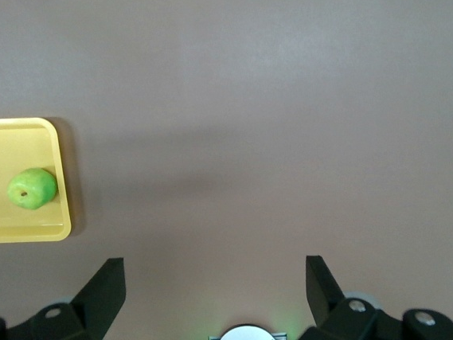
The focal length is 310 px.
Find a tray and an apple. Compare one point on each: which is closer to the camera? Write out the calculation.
Tray: pixel (19, 232), depth ≈ 66.3 cm
Apple: pixel (33, 189), depth ≈ 58.6 cm
Compare the depths: 58.6 < 66.3
Answer: apple
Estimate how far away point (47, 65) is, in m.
0.607
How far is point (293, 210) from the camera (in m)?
0.665
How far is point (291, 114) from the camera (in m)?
0.623
